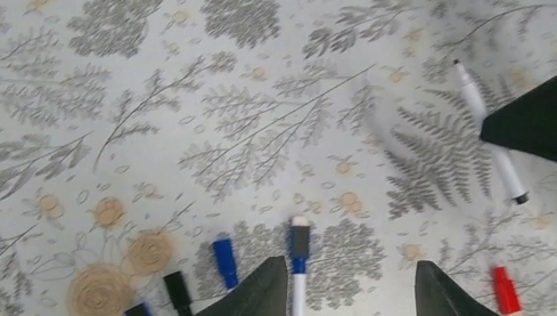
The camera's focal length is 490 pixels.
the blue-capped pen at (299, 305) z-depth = 32.8 centimetres
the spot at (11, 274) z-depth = 33.6 centimetres
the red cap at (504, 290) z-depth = 32.8 centimetres
